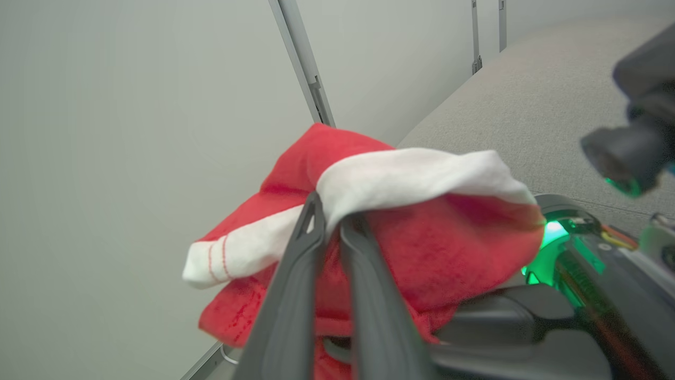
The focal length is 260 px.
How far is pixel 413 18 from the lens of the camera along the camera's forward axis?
0.936m

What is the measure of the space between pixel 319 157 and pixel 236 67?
1.820 feet

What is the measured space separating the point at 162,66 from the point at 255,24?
221 millimetres

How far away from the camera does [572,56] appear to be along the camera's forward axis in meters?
0.601

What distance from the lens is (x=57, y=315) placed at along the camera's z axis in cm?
42.2

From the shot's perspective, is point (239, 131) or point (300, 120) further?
point (300, 120)

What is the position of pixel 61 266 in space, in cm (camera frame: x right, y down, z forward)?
(-46.0, 12.9, 41.5)

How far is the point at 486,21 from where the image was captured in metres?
1.259

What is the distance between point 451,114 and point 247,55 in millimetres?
470

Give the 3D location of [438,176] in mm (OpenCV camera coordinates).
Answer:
(32, -4, 82)

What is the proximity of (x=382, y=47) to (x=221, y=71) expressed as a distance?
22.03 inches

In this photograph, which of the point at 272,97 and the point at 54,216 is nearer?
the point at 54,216

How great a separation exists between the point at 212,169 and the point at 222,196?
0.218 ft

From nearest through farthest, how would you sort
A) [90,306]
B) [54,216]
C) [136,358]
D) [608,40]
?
[54,216] → [90,306] → [136,358] → [608,40]

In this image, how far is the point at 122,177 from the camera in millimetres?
451

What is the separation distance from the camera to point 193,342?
0.611 meters

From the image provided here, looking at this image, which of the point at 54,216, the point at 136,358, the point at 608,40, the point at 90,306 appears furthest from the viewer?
the point at 608,40

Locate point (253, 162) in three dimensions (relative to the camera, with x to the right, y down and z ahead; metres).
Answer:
(-0.201, -0.065, 0.621)

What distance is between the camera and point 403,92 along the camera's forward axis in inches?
39.13

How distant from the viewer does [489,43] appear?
1.324m

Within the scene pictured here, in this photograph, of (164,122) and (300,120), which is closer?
(164,122)

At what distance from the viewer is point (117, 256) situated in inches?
18.50

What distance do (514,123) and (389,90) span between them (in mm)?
548
